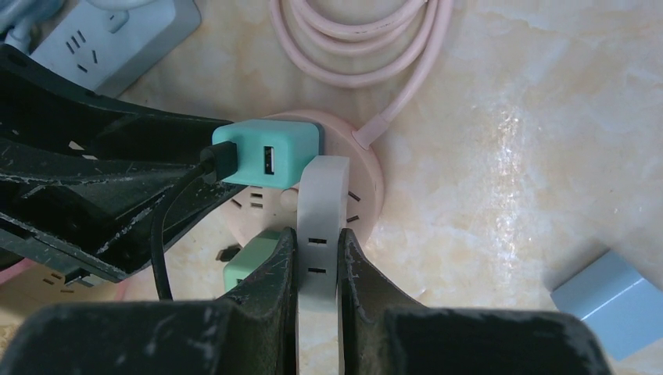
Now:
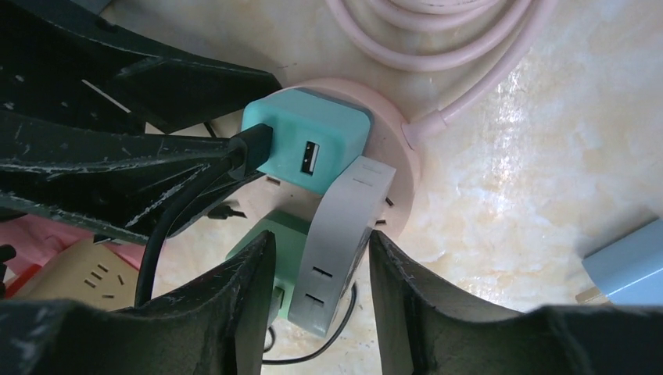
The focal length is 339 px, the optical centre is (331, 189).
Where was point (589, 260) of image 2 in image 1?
[556, 292]
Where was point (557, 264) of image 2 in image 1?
[530, 298]
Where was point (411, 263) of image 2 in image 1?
on the gripper
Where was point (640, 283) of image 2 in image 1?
[599, 310]
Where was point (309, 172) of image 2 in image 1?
moved
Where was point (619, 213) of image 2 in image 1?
[576, 247]
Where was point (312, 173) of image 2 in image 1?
moved
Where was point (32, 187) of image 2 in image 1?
moved
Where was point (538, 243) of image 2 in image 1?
[509, 277]
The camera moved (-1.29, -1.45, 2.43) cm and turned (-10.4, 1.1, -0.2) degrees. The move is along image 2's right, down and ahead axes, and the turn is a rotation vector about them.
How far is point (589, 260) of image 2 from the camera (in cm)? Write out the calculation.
Match in image 1: (556, 292)
Lens distortion: small
With the camera's turn undone = (556, 292) rotated by (10.4, -1.1, 0.2) degrees = (538, 228)
Parallax in x = 538 - 589 = -51 px
Pixels from centre = 538 - 331 = 207 px
Depth = (focal length * move right - pixels from centre * move ahead) / parallax = (339 * (-1.29) - 207 * 2.43) / (-51) = (-437.31 - 503.01) / (-51) = -940.32 / (-51) = 18.4 cm
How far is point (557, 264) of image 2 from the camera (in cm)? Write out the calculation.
Match in image 1: (530, 298)
Lens distortion: small
With the camera's turn undone = (530, 298) rotated by (10.4, -1.1, 0.2) degrees = (513, 233)
Parallax in x = 513 - 557 = -44 px
Pixels from centre = 513 - 331 = 182 px
Depth = (focal length * move right - pixels from centre * move ahead) / parallax = (339 * (-1.29) - 182 * 2.43) / (-44) = (-437.31 - 442.26) / (-44) = -879.57 / (-44) = 20.0 cm
